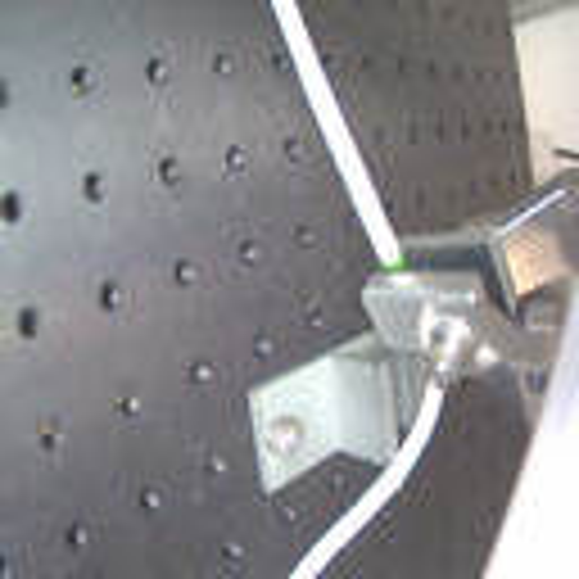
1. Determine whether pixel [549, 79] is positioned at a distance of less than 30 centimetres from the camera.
No.
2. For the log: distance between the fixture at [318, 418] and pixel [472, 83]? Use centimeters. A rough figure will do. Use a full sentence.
The segment joining the fixture at [318, 418] and pixel [472, 83] has a length of 17 centimetres.
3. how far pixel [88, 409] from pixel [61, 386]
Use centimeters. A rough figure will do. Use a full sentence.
As the crow flies, pixel [88, 409] to pixel [61, 386] is 1 centimetre.
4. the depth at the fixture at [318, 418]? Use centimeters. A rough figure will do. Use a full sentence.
The depth of the fixture at [318, 418] is 17 centimetres.
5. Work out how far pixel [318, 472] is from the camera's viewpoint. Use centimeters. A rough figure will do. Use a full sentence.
The z-distance from the camera to pixel [318, 472] is 18 centimetres.
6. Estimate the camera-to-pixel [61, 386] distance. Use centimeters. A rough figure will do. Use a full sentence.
In this image, the depth of pixel [61, 386] is roughly 12 centimetres.
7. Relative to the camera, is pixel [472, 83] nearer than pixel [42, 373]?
No.
